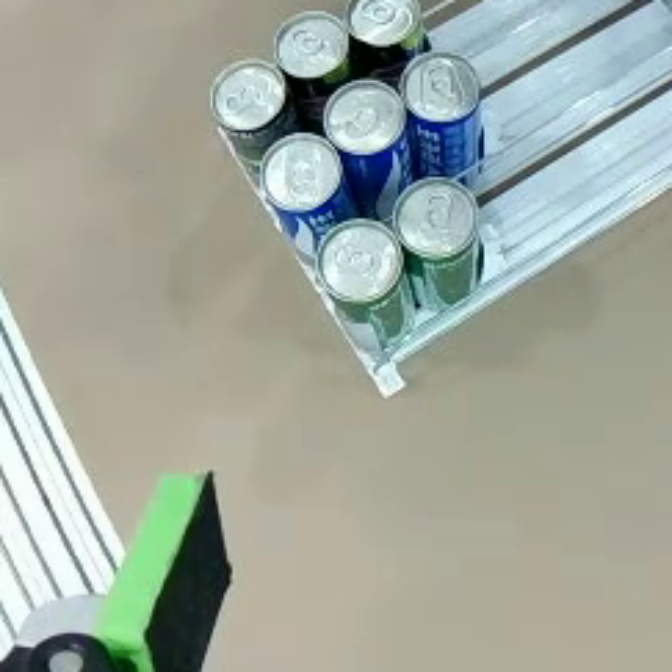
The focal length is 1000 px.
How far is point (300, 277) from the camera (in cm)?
73.4
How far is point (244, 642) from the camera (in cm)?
64.5
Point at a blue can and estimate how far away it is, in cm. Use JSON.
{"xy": [438, 84], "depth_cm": 63.0}
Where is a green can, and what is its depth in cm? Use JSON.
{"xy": [438, 214], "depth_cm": 59.8}
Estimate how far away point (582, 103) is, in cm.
77.3
